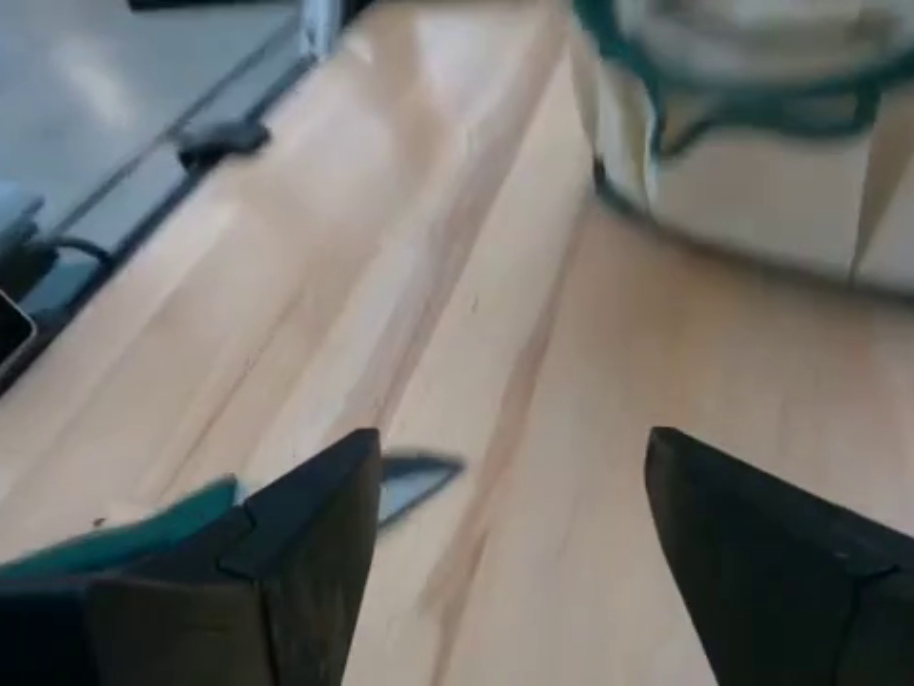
### Could you work out the full three-part move from my fingertips to the beige bag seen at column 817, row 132?
Options: left by 100 millimetres / up by 51 millimetres / forward by 102 millimetres | left by 100 millimetres / down by 51 millimetres / forward by 102 millimetres | right by 100 millimetres / up by 51 millimetres / forward by 102 millimetres | right by 100 millimetres / down by 51 millimetres / forward by 102 millimetres
right by 100 millimetres / up by 51 millimetres / forward by 102 millimetres

